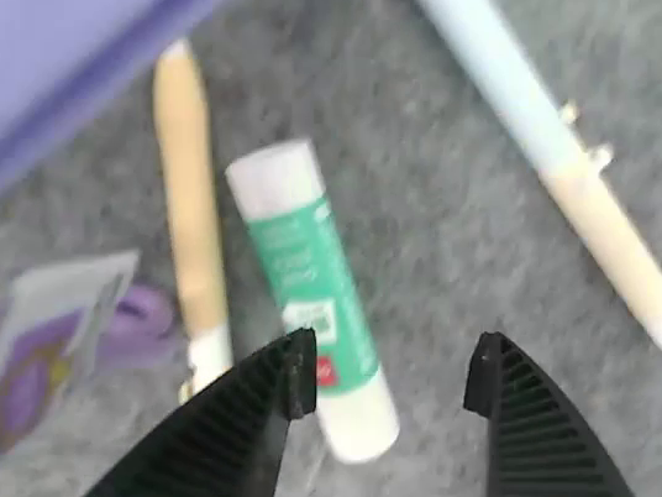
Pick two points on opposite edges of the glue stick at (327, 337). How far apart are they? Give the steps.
Actual span ≈ 9.0 cm
Edges: (265, 147), (368, 459)
Span in the image = √((368 − 265)² + (459 − 147)²) = 329 px
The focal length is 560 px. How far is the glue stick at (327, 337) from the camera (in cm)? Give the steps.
Depth = focal length × actual span ÷ span in the image = 560 × 9.0 ÷ 329 = 15.3 cm
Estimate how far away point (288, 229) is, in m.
0.14
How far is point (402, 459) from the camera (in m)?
0.17
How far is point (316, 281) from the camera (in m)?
0.14
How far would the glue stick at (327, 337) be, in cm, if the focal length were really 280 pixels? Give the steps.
Depth = focal length × actual span ÷ span in the image = 280 × 9.0 ÷ 329 = 7.7 cm
